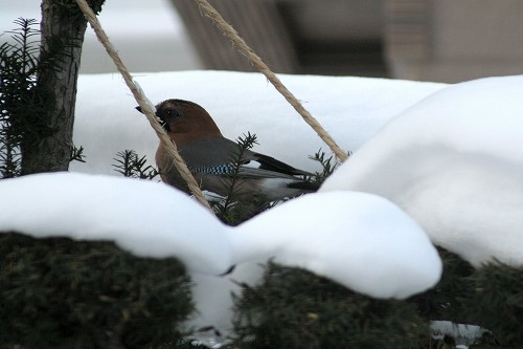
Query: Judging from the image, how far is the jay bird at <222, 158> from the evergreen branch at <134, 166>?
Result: 0.19 metres
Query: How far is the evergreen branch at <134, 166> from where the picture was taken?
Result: 2.29 metres
